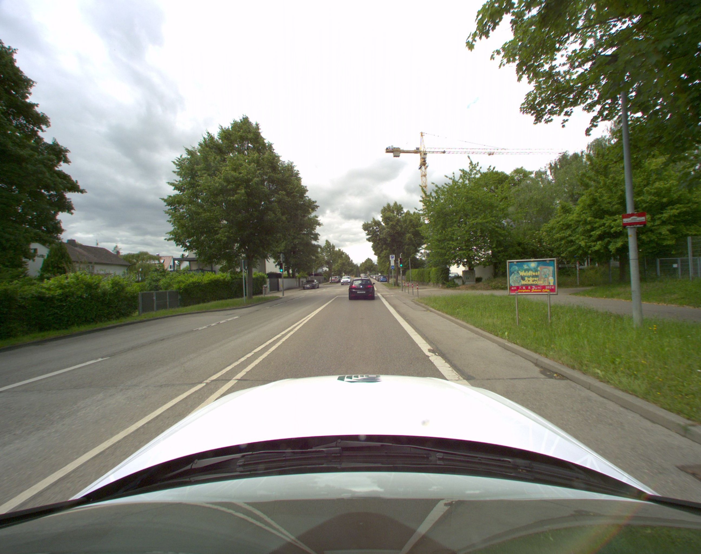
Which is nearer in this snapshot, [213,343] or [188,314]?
[213,343]

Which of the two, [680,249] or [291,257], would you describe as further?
[291,257]

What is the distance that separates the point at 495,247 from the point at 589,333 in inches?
755

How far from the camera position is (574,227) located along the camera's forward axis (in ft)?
51.4

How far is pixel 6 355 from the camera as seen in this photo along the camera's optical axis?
21.1 ft

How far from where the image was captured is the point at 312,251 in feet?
156

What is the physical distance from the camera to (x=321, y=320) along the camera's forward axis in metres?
9.35

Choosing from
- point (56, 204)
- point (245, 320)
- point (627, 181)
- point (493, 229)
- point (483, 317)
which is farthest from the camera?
point (493, 229)

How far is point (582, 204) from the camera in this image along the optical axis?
15725 mm

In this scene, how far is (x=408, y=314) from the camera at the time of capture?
1031 centimetres

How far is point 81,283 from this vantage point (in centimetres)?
1487

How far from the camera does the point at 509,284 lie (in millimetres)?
7082

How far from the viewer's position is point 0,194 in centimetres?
865

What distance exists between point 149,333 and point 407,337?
844 cm

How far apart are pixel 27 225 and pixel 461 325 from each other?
16.8 m

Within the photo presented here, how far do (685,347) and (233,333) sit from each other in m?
9.17

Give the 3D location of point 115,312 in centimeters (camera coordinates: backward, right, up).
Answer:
(-1612, -1477, -223)

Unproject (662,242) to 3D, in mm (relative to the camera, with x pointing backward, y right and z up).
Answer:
(-12926, 15119, 1620)

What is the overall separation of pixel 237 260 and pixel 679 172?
1928 cm

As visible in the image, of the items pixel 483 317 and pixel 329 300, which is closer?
pixel 483 317

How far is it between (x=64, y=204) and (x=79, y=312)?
20.4 ft

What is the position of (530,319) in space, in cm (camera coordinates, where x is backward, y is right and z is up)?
(-722, 481, -121)

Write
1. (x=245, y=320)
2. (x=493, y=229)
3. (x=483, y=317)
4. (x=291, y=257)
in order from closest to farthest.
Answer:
(x=483, y=317) → (x=245, y=320) → (x=493, y=229) → (x=291, y=257)
